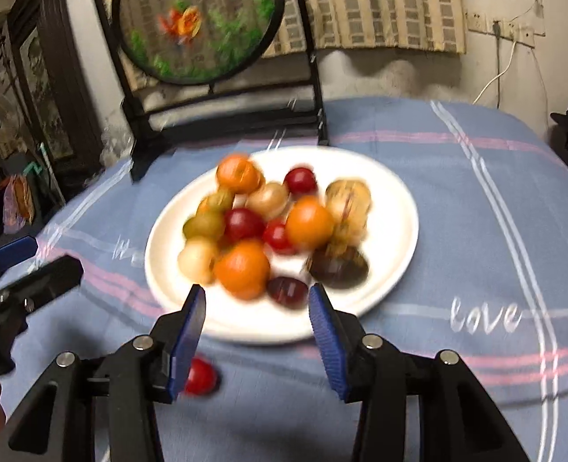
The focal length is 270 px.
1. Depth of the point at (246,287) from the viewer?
191 mm
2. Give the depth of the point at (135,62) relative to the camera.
351 mm
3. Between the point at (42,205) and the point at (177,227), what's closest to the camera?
the point at (177,227)
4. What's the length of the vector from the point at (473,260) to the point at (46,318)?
451 mm
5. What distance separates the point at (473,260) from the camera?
195 mm
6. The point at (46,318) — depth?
212 mm
